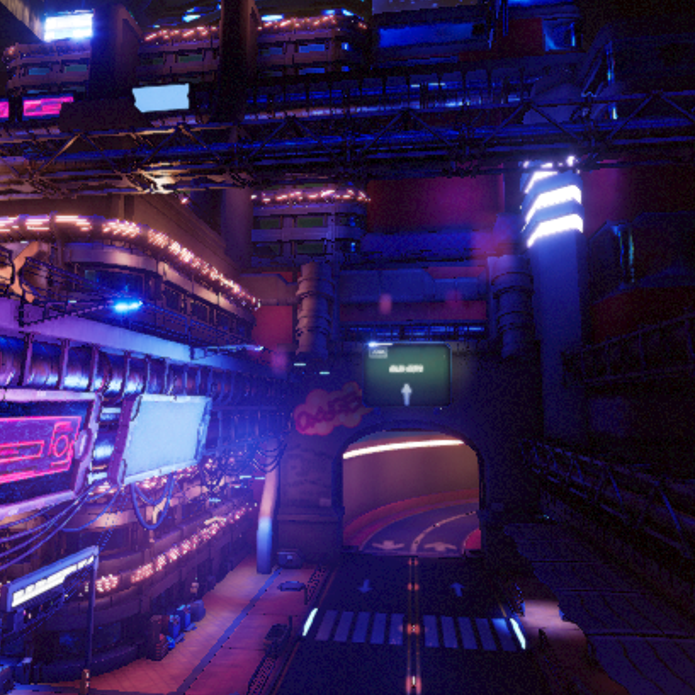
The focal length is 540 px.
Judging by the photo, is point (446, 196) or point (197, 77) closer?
point (446, 196)

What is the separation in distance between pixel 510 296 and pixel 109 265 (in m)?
30.2

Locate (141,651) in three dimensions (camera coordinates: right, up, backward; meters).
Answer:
(-10.86, -15.94, -29.12)

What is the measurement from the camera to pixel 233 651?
2997 cm

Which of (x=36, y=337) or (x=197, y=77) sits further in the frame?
(x=197, y=77)

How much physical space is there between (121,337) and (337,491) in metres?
34.9

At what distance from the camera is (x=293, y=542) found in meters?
46.8

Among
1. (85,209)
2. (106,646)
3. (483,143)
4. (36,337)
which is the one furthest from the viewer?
(85,209)

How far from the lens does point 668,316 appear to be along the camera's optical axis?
119 feet

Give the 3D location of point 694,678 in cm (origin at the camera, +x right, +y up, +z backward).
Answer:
(963, -917, -1564)

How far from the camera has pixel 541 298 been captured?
45.9m

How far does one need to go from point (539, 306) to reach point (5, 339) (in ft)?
135

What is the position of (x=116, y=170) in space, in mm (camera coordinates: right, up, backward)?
(-10482, 8056, -24180)

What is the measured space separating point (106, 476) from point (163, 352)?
5102 mm

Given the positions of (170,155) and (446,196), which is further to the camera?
(446,196)

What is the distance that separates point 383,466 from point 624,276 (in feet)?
126

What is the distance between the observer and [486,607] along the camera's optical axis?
3724 centimetres

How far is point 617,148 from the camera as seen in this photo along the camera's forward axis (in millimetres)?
23314

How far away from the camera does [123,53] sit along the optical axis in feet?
202

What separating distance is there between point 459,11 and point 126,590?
2599 inches

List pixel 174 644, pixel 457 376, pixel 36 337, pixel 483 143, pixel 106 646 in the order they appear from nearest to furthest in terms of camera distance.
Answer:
1. pixel 36 337
2. pixel 483 143
3. pixel 106 646
4. pixel 174 644
5. pixel 457 376

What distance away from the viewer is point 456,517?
6659 centimetres

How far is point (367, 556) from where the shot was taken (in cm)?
4937
